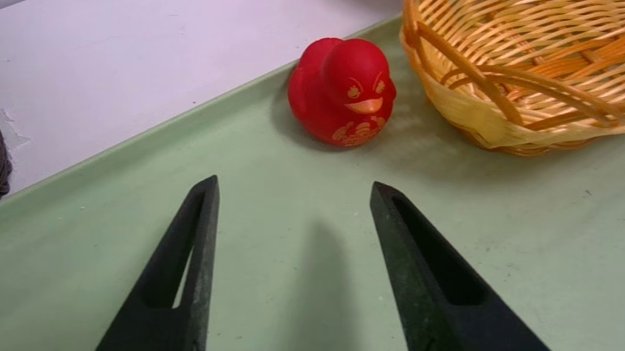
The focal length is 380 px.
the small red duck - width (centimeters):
4.3
